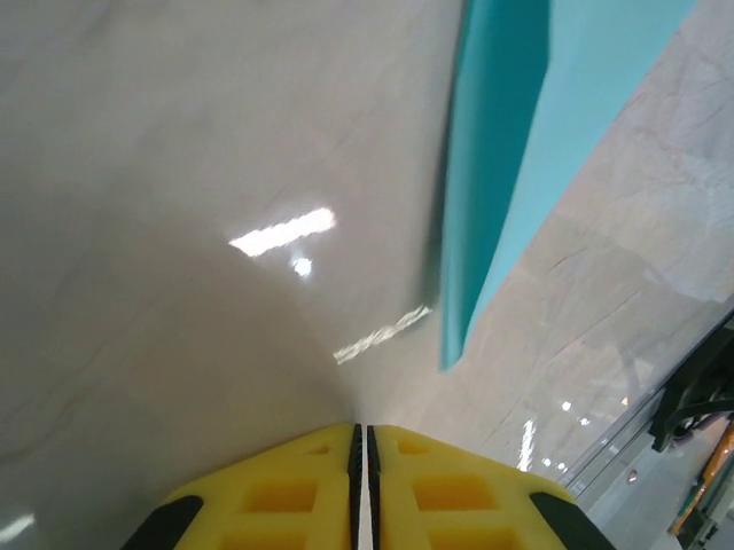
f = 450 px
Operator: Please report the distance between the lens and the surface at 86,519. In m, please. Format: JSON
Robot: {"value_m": 0.063}
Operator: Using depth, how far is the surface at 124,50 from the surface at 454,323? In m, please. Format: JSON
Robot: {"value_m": 0.072}
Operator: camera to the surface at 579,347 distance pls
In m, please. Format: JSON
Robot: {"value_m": 0.158}
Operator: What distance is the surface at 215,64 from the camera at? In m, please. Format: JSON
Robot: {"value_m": 0.050}
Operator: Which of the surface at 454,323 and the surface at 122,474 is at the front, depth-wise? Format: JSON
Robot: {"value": "surface at 122,474"}
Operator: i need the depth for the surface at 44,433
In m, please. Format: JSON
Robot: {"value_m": 0.054}
